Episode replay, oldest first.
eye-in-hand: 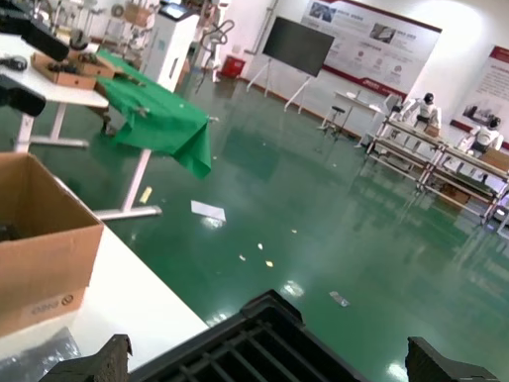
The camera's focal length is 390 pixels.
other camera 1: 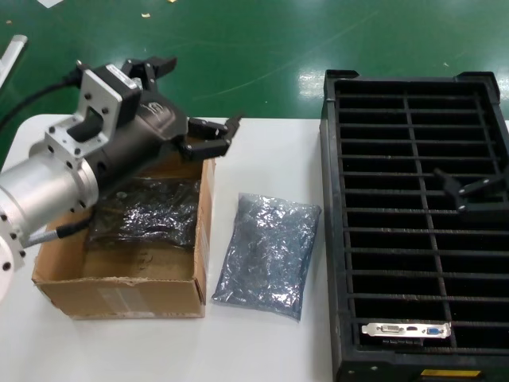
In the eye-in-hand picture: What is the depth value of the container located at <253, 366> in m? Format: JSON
{"result_m": 0.53}
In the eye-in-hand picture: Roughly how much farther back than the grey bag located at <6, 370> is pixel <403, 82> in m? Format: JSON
{"result_m": 5.78}
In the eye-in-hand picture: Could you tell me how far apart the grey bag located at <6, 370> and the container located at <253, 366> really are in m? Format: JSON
{"result_m": 0.32}
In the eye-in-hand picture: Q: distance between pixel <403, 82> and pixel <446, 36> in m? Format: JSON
{"result_m": 0.93}
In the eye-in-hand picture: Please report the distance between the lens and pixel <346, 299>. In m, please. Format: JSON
{"result_m": 2.46}
